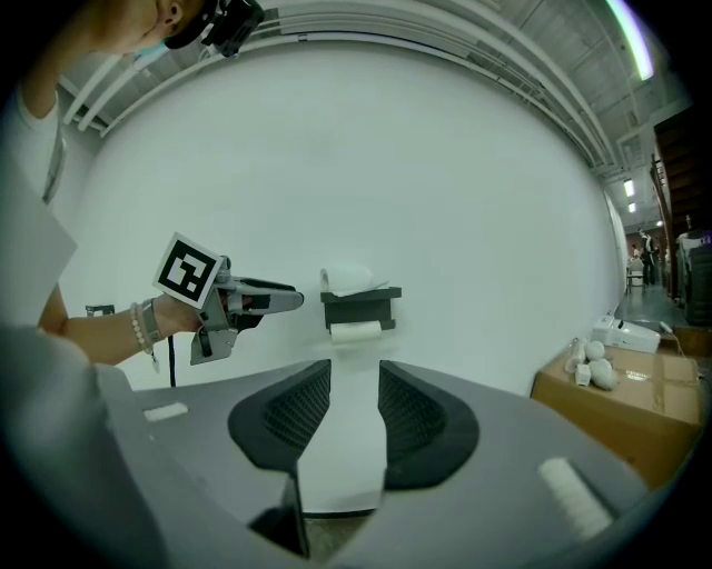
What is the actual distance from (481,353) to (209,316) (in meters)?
0.620

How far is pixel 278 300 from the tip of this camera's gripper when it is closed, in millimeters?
159

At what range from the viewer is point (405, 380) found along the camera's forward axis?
7.5cm

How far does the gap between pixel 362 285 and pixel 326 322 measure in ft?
0.381

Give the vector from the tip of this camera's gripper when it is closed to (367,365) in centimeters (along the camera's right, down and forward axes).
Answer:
(3.6, 14.7, 27.1)

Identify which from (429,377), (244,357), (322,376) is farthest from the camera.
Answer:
(244,357)

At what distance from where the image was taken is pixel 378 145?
16.27 inches

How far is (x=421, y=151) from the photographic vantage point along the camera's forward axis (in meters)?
0.424

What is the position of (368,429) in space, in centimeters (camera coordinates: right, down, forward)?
(3.6, 39.6, 36.3)

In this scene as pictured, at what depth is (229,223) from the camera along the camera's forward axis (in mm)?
360

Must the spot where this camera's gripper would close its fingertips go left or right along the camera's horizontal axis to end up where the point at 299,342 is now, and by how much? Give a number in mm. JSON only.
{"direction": "left", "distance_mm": 122}

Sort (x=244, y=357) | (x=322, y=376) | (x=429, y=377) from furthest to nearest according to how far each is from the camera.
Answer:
(x=244, y=357)
(x=322, y=376)
(x=429, y=377)

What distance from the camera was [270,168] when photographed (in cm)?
37.8

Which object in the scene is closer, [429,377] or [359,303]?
[429,377]

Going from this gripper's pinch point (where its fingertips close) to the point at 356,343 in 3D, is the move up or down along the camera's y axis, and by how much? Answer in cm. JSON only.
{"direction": "down", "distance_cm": 9.3}

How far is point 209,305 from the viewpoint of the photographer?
16.0 cm

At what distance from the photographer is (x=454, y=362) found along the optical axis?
396 millimetres

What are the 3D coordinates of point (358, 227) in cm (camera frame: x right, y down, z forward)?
(0.8, -13.1, 39.5)

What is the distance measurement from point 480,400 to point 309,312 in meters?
0.359

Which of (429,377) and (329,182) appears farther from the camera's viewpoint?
(329,182)

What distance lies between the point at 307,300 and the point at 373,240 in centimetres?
20.9

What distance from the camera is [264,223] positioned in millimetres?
371

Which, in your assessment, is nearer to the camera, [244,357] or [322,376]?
[322,376]

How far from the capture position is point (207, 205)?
354 millimetres

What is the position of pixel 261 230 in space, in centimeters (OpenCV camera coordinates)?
(-22.7, -12.4, 37.0)

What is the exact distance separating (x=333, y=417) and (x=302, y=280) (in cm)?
35.7

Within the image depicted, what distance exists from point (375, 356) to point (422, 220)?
0.364 m
